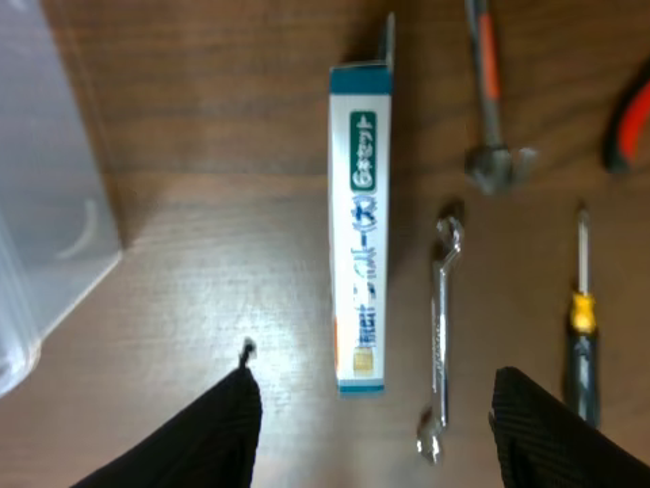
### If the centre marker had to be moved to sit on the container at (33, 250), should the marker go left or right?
Left

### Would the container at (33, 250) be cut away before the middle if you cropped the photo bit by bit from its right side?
No

